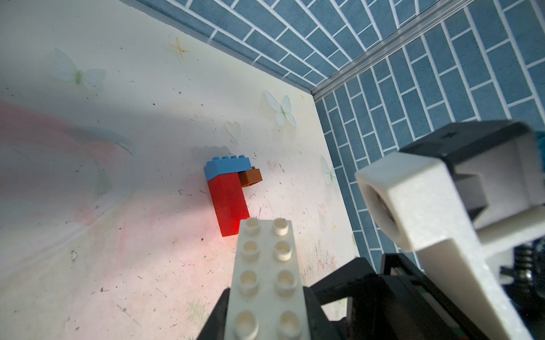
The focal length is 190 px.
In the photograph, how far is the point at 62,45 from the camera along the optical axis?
193 mm

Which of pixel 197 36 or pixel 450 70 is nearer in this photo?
pixel 197 36

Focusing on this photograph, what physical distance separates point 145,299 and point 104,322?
0.105 feet

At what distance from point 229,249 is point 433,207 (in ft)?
0.815

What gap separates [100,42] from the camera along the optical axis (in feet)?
0.718

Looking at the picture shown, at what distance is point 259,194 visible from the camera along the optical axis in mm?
342

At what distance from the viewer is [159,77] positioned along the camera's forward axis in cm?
25.9

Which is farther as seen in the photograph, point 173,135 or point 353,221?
point 353,221

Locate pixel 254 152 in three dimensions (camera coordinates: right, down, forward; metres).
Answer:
(-0.022, -0.052, 0.360)

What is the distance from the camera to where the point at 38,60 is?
17.7 cm

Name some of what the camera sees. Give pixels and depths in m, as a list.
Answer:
- white oblong lego brick (266,265): 0.088 m
- brown brick (250,178): 0.285 m

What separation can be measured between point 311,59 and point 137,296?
588 millimetres

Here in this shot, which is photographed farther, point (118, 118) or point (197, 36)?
point (197, 36)

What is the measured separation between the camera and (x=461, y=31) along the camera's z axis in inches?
18.14

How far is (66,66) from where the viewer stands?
19.1 centimetres

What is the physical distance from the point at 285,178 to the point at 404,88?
44.5 cm

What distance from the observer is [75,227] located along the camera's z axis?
16.8 centimetres

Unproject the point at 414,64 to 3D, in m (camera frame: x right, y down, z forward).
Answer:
(0.405, -0.301, 0.521)
